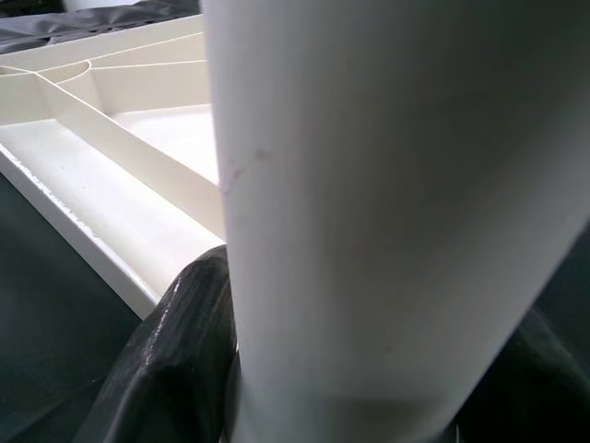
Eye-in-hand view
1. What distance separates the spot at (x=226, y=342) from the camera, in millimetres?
64 mm
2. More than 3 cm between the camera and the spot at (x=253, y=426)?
Yep
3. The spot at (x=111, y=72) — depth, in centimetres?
25 cm
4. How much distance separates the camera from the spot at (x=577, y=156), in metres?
0.05 m
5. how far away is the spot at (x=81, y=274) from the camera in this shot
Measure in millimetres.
135 mm
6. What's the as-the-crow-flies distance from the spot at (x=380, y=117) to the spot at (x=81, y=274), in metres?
0.13 m
